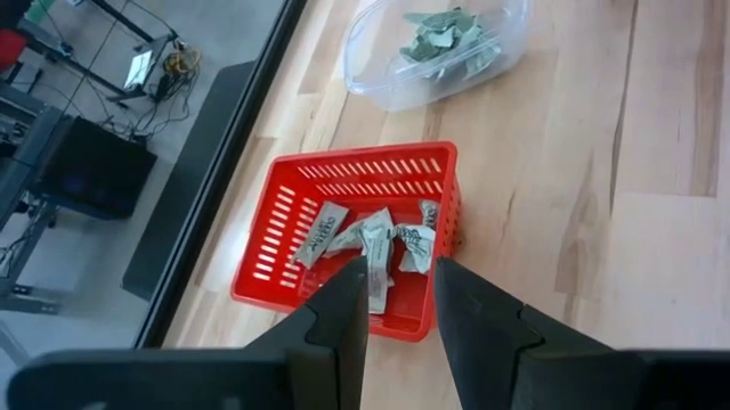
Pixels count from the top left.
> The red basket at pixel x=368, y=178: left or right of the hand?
Left.
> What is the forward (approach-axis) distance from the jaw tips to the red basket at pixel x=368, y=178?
Approx. 16.4 centimetres.
